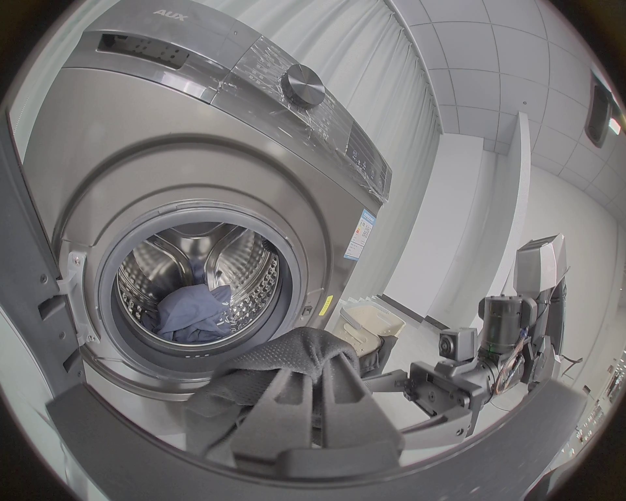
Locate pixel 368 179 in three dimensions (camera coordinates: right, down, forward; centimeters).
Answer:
(10.5, -13.2, 29.4)

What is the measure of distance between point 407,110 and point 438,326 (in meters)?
2.722

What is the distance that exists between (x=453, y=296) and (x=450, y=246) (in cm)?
72.4

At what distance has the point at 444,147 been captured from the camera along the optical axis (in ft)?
6.035

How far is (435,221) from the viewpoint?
1965mm

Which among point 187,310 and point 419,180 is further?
point 419,180

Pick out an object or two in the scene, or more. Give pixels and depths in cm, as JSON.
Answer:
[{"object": "steel drum", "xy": [247, 262], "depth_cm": 57.6}]

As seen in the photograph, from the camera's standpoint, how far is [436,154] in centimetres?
190.0

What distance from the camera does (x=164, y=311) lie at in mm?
332

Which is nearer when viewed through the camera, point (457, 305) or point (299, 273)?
point (299, 273)

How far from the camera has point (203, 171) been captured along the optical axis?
15.1 cm

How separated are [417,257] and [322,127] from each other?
2.407m

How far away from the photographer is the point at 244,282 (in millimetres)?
580

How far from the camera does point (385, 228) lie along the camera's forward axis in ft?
5.420

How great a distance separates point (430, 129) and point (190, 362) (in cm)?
274.7

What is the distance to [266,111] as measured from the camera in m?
0.151

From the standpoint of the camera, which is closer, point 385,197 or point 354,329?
point 385,197

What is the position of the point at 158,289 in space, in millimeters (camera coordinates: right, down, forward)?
(-456, 115, 386)
